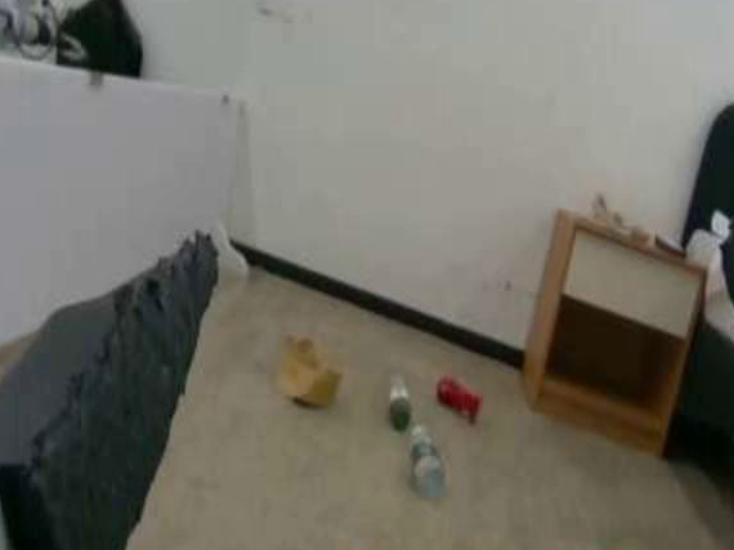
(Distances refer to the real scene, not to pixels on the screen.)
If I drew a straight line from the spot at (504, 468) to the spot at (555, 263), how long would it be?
~0.6 m.
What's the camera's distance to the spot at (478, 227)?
~2.0 m.
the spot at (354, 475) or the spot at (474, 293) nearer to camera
The spot at (354, 475).
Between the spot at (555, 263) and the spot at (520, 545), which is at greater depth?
The spot at (555, 263).
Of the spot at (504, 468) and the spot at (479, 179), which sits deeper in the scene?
The spot at (479, 179).
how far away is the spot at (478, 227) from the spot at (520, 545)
~1.0 m.
